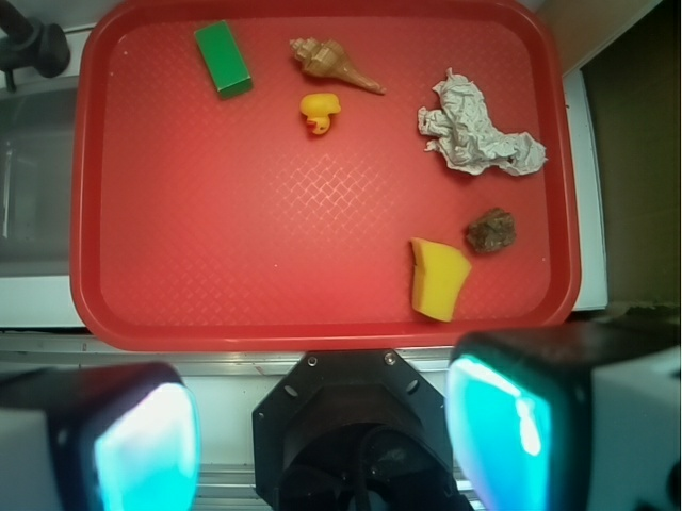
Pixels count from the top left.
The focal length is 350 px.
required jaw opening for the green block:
3.0cm
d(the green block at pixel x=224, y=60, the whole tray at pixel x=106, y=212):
15.8cm
